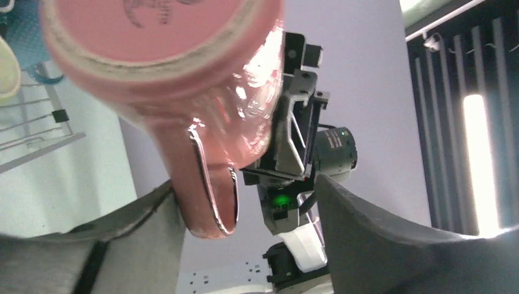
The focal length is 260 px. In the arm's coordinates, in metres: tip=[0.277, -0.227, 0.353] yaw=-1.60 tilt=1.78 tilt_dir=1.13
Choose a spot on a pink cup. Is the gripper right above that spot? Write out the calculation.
Pink cup: pixel (175, 59)
Going straight down, the gripper lands at: (220, 188)
Gap right in the picture ≈ -0.026 m
Gap up in the picture ≈ -0.083 m, ignoring height (the point only appears above the landing spot because of the viewpoint)
Picture right, in the arm's axes = (cos(yaw), sin(yaw)) = (cos(-1.60), sin(-1.60)) = (-0.029, -1.000)
Picture up, in the arm's axes = (-sin(yaw), cos(yaw)) = (1.000, -0.029)
Move = gap right × picture right + gap up × picture up = -0.026 × (-0.029, -1.000) + (-0.083) × (1.000, -0.029) = (-0.082, 0.028) m
Goal = tip + move = (0.277, -0.227) + (-0.082, 0.028) = (0.195, -0.199) m
Distance to move = √((-0.082)² + 0.028²) = 0.087 m
Lined up (within 0.02 m)? 0.087 ≥ 0.02, so no
